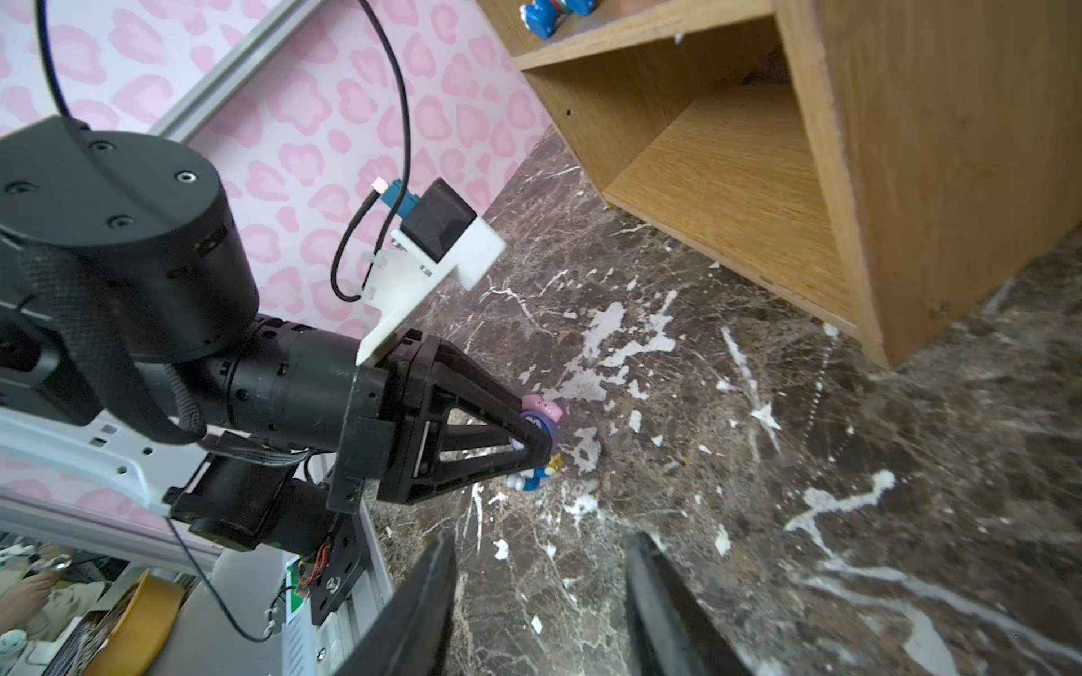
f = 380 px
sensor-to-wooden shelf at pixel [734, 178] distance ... 29.6 cm.
